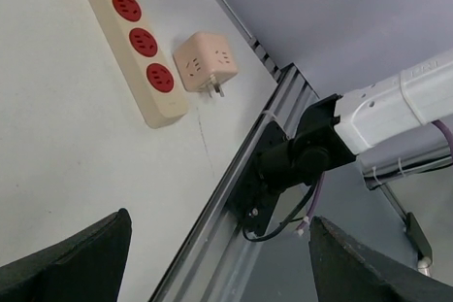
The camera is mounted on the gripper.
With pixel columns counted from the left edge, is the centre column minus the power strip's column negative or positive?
positive
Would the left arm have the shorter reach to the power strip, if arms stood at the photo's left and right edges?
yes
